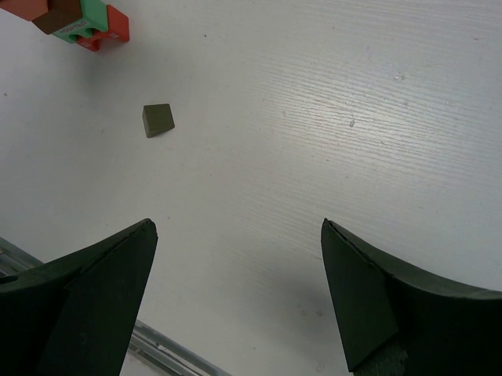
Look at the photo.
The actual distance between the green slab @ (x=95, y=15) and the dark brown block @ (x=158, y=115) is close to 5 inches.
